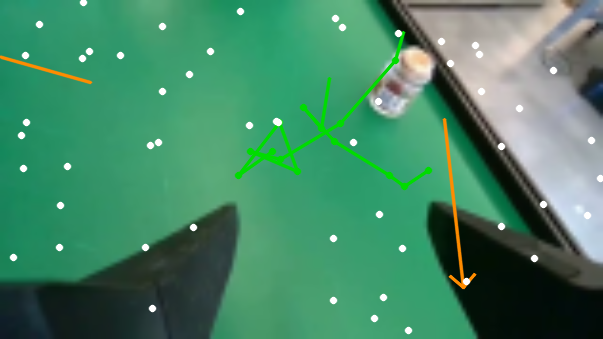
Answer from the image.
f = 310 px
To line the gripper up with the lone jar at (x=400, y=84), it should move 7.8 centimetres right and 2.9 centimetres up.
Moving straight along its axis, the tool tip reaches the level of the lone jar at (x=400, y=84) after 18.4 centimetres.
